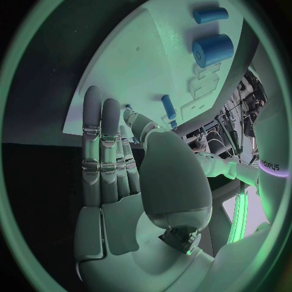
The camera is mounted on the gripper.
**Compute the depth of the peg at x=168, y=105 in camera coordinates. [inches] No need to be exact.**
6 inches

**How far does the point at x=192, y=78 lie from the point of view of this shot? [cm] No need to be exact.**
13 centimeters

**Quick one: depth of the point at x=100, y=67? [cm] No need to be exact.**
7 centimeters

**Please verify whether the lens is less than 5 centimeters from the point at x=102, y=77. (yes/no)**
no

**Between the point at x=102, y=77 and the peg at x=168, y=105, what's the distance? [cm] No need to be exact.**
11 centimeters

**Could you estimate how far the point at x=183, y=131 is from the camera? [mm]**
528 millimeters

